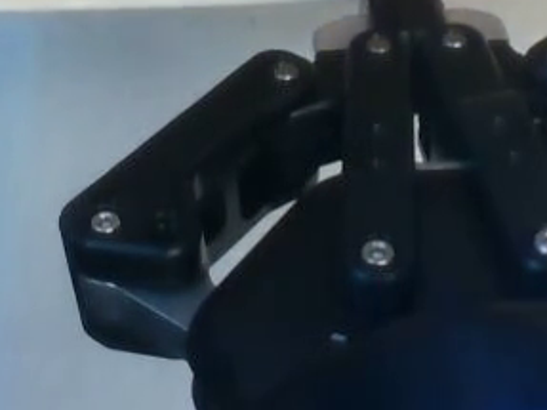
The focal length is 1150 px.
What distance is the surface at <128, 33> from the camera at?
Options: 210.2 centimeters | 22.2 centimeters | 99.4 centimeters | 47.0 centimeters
47.0 centimeters
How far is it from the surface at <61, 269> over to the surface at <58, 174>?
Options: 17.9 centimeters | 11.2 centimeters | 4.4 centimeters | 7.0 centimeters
4.4 centimeters
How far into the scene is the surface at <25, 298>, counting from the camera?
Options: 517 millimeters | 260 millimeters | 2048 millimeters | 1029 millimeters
517 millimeters
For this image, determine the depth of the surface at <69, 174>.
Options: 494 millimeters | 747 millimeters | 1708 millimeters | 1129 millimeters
494 millimeters
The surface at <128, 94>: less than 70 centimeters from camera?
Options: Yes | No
Yes
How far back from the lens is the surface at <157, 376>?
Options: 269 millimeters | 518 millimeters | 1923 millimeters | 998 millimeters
518 millimeters
